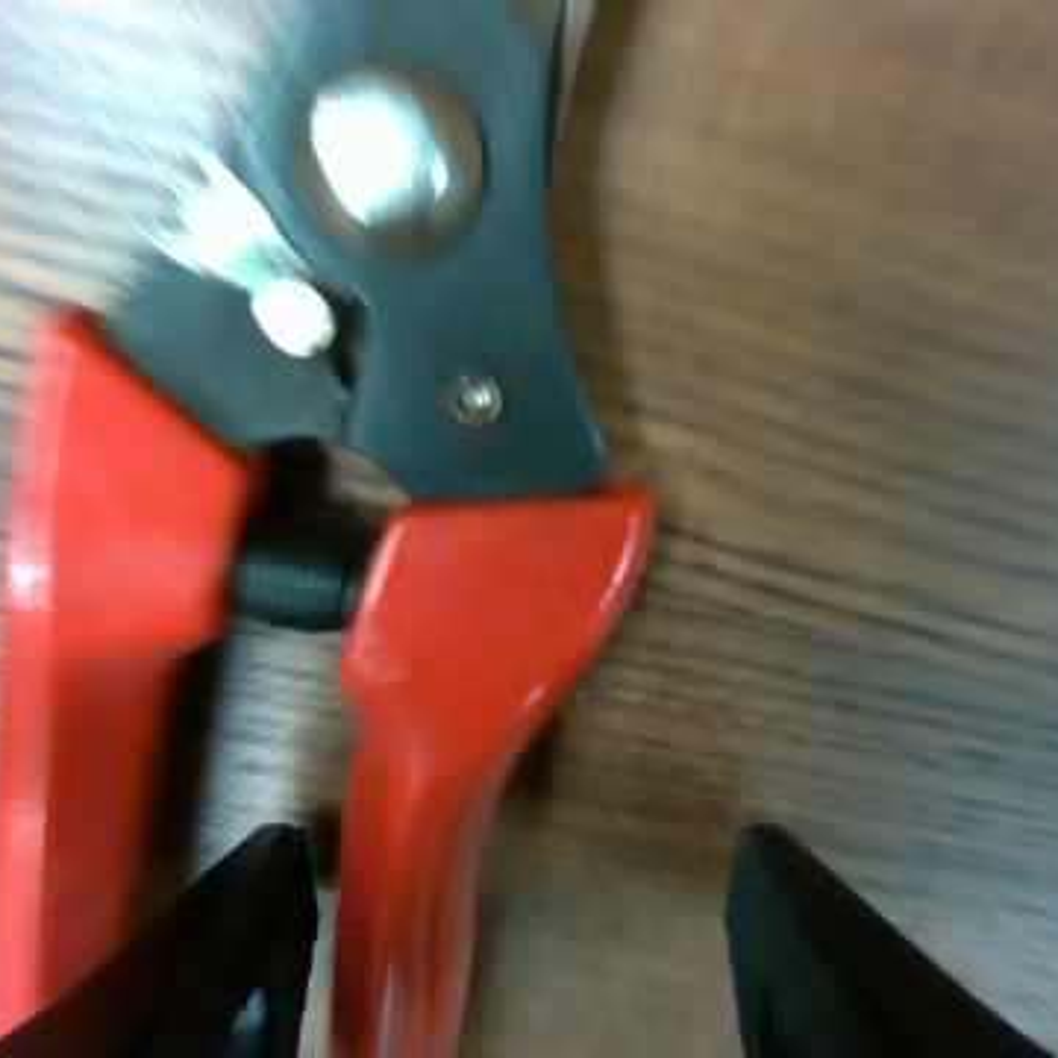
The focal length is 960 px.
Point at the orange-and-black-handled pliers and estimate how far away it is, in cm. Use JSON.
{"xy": [336, 318], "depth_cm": 7.5}
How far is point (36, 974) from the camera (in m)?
0.083
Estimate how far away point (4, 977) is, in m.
0.084
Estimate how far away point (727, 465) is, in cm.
9.0
